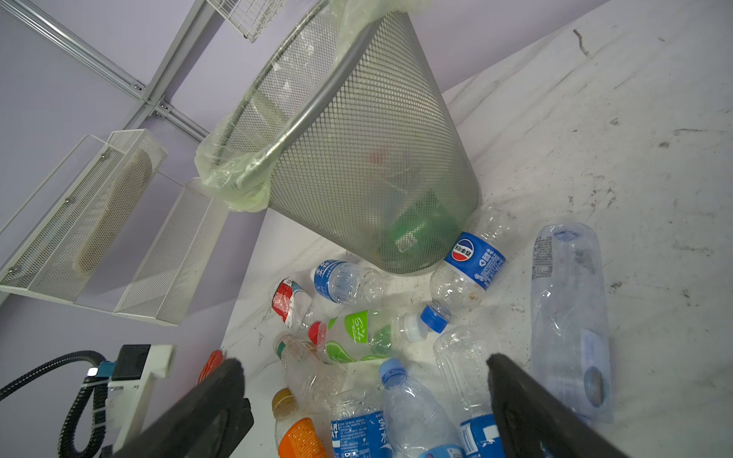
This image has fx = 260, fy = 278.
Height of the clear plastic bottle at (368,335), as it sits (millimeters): 59
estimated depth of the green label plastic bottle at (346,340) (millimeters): 348
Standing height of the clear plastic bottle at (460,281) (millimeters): 58
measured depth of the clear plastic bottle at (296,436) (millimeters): 339
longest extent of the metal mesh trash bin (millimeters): 345
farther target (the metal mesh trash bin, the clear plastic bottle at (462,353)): clear plastic bottle
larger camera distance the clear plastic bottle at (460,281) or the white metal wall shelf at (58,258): white metal wall shelf
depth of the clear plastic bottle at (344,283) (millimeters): 399
